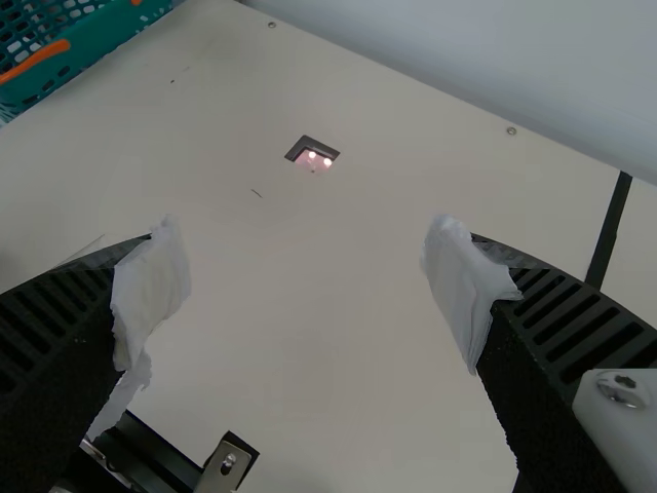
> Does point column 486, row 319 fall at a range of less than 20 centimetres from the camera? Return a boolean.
True
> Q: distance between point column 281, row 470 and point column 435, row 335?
21.2 centimetres.
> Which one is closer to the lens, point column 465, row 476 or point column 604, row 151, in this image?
Point column 465, row 476.
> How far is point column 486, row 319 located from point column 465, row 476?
37.4 centimetres.
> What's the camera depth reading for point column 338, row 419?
40.7 centimetres.
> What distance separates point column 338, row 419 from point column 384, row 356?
8.1 centimetres.
